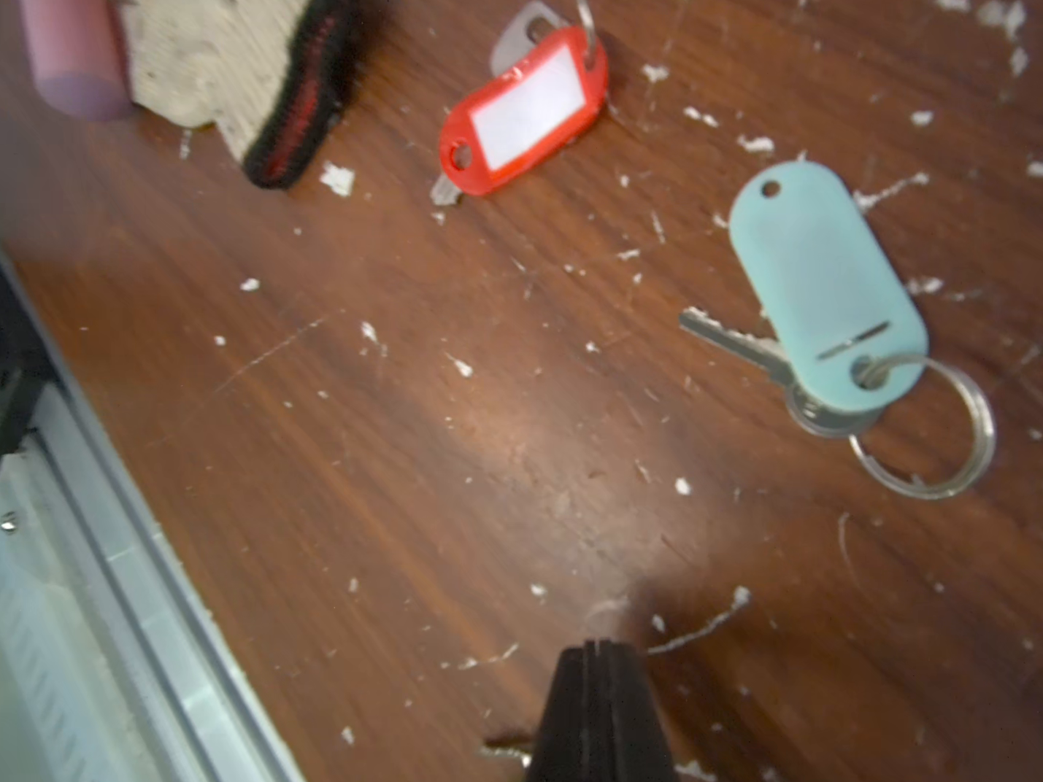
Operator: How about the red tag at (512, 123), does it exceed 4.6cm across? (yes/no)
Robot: no
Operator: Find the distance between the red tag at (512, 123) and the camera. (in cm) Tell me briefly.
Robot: The camera is separated from the red tag at (512, 123) by 12.5cm.
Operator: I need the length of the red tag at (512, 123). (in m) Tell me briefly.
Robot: Tip to tip, the red tag at (512, 123) measures about 0.049m.
